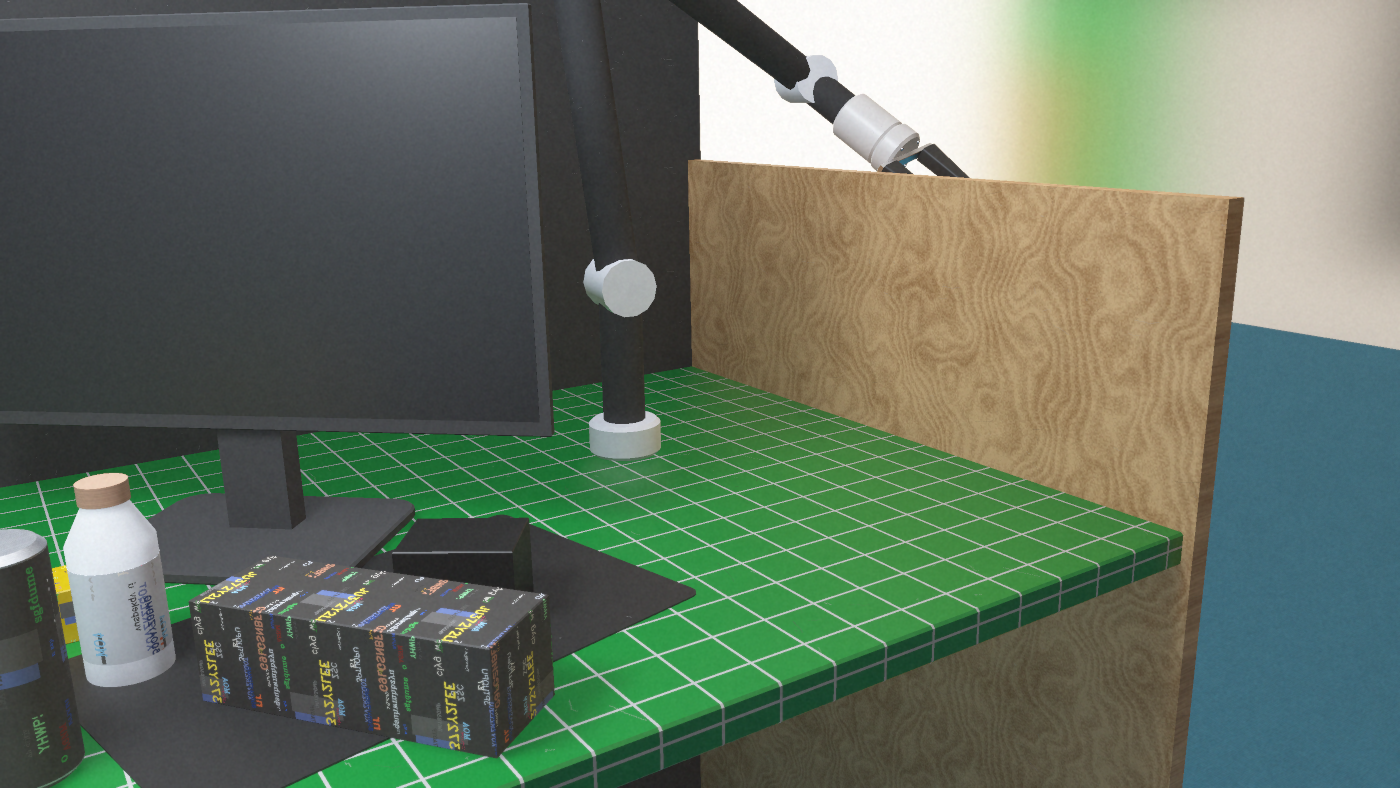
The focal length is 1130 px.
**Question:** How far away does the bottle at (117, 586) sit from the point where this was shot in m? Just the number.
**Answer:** 0.690

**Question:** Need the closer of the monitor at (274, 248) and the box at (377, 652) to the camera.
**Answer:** box

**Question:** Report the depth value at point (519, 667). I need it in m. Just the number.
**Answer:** 0.637

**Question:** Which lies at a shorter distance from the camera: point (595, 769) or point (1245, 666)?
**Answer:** point (595, 769)

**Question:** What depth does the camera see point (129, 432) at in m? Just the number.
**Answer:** 1.132

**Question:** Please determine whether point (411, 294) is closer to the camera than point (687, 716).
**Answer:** no

